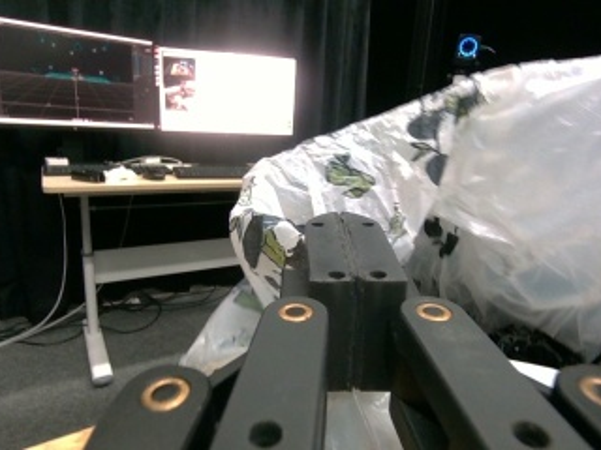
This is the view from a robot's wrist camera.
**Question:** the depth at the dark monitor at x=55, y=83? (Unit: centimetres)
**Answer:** about 143.3 cm

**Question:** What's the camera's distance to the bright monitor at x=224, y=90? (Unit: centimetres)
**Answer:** about 170.9 cm

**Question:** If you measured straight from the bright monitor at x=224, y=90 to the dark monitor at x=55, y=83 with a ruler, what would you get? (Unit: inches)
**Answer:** about 24.4 in

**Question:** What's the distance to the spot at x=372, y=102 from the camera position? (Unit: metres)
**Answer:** about 1.414 m

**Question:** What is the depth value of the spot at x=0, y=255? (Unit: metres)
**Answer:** about 1.661 m

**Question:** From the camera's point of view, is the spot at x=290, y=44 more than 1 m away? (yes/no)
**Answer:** yes

